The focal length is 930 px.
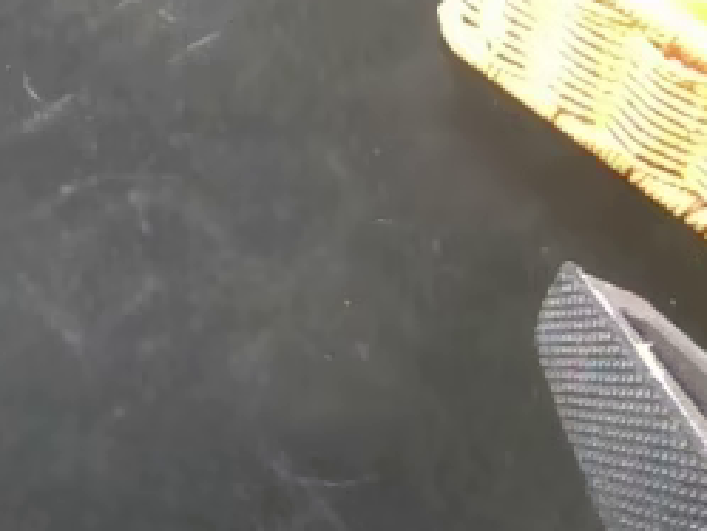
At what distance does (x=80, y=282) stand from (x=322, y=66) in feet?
0.412

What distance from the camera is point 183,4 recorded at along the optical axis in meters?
0.386

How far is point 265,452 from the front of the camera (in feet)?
0.936

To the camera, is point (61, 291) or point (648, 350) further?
point (61, 291)

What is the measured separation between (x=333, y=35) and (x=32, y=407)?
0.610ft

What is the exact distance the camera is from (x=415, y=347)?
30.4 centimetres

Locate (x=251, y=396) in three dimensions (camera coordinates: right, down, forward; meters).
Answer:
(-0.033, 0.042, 0.296)

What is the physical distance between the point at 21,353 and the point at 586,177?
200mm

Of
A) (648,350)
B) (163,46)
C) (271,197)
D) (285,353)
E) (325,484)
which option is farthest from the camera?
(163,46)

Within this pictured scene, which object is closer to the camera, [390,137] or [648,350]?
[648,350]

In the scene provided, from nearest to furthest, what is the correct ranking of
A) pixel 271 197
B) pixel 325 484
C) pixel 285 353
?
pixel 325 484 → pixel 285 353 → pixel 271 197

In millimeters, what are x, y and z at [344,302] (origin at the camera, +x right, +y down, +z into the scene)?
(-4, 12, 313)

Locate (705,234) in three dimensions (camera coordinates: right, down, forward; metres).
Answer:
(0.108, -0.009, 0.325)

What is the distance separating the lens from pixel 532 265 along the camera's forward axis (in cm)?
31.9

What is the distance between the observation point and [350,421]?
0.291 metres

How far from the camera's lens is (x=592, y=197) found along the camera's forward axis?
1.090 feet

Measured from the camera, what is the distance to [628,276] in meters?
0.317

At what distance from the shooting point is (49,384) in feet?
0.978

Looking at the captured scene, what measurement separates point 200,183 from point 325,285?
0.064 m

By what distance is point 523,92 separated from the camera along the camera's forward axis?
1.155ft

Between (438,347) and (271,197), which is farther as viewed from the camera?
(271,197)

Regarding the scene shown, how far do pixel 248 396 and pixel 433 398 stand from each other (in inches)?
2.24

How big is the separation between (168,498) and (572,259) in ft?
0.493
